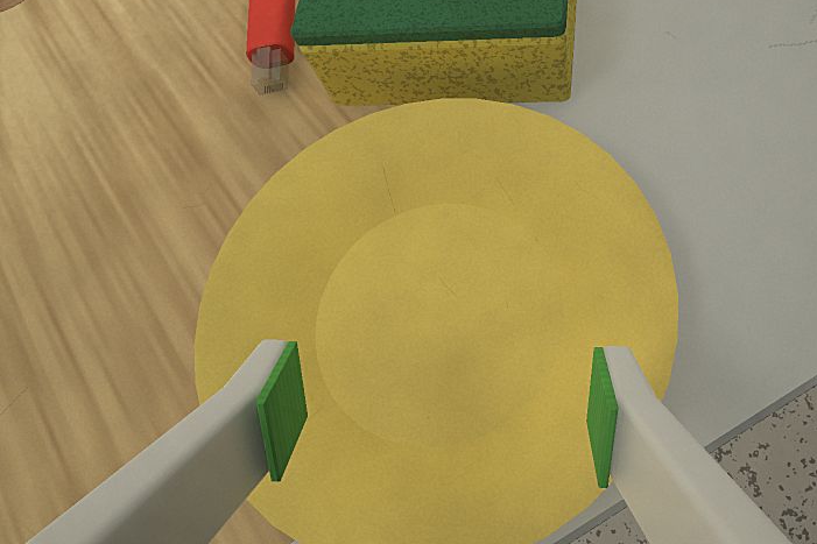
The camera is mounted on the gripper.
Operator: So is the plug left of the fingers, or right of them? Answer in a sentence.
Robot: Relative to the gripper, the plug is on the left.
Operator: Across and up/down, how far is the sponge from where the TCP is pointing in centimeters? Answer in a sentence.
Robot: Centering the claw on the sponge means moving it 0.8 cm left and 5.7 cm up.
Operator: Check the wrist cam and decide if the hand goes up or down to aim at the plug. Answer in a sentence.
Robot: Aiming the end effector at the plug requires, in the camera image, a move up.
